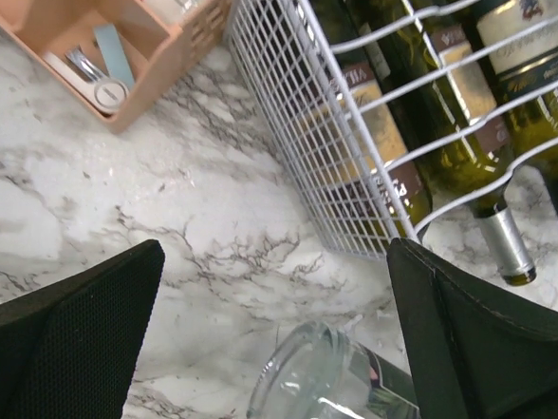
1. After going 2 inches forward, am I still short of the wine bottle at pixel (345,193)?
[a] No
[b] Yes
b
2. Which way, and how far, should the hand shift sideways to be centered on the wine bottle at pixel (345,193)?
[a] 1.6 inches to the left
[b] 1.6 inches to the right
b
